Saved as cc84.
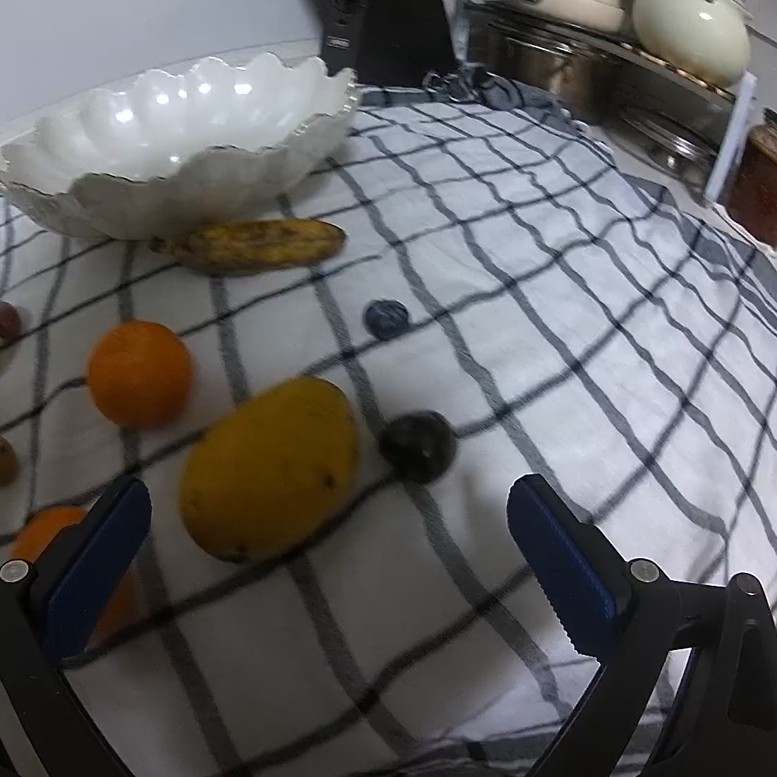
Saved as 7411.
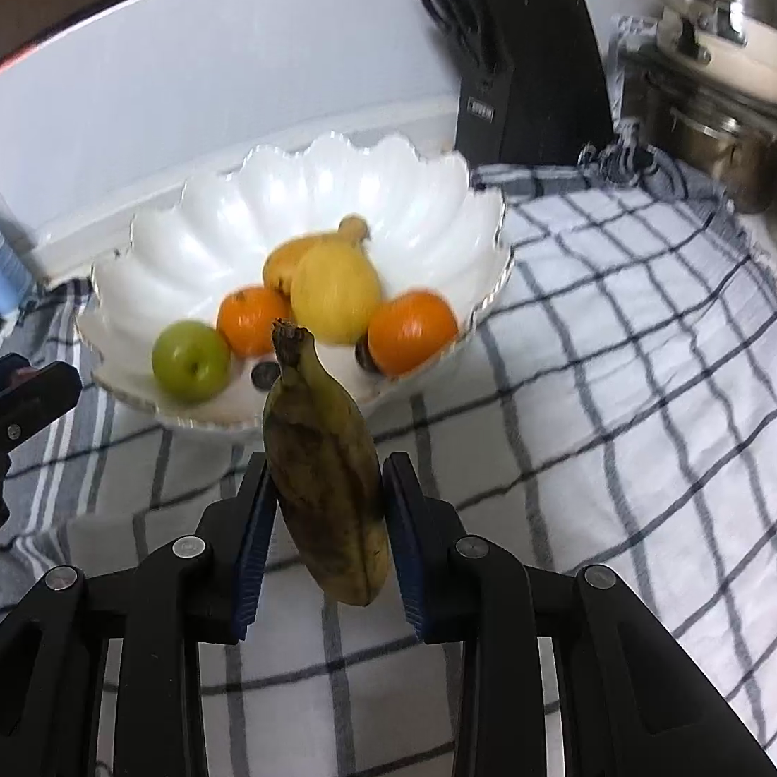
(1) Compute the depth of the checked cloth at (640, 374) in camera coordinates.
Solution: Estimated at 22.0 centimeters.
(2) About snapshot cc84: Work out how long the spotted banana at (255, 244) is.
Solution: I'd say 9.9 centimeters.
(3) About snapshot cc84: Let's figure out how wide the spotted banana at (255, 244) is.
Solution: Probably around 2.9 centimeters.
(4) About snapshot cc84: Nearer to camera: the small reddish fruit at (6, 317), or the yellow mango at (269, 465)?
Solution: That's the yellow mango.
